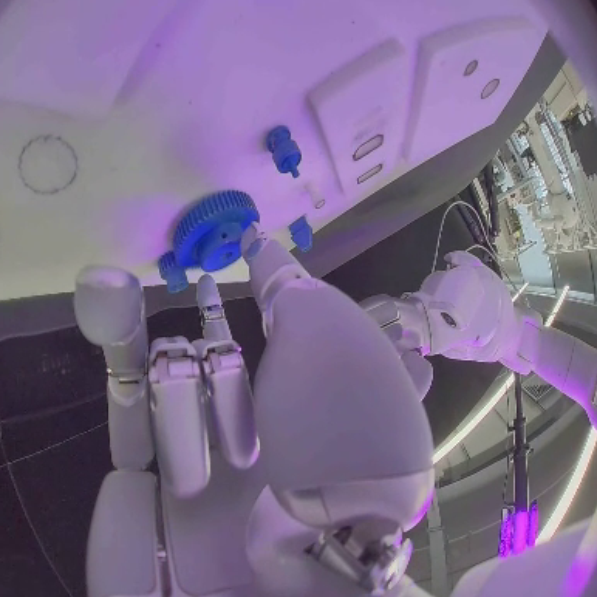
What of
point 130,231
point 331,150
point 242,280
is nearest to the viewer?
point 130,231

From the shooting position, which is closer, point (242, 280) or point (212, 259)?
point (212, 259)

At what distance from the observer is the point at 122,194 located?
0.225ft

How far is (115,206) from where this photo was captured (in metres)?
0.070

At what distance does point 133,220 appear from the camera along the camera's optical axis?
0.086 meters

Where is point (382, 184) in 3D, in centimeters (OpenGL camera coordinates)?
(9.9, 10.5, -22.2)

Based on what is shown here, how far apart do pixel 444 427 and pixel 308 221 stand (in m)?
1.413

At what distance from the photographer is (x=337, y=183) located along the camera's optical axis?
0.175 meters

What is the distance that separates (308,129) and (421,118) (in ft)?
0.308

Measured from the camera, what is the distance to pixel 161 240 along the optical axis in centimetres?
11.6

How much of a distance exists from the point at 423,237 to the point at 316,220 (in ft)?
1.906

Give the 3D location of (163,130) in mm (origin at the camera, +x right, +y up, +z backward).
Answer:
(-49, 53, -59)

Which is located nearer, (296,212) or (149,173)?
(149,173)

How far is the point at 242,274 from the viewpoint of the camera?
10.72 inches

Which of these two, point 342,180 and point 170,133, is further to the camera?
point 342,180

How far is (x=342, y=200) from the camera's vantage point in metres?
0.215

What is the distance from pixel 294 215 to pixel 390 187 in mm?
143

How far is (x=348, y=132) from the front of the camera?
0.109 metres

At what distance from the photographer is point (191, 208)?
10.8 cm

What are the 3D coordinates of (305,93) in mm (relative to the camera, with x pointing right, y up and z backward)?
(6, 76, -80)

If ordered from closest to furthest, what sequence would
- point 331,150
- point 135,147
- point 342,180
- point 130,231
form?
point 135,147
point 130,231
point 331,150
point 342,180

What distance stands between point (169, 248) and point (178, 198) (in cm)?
4.4
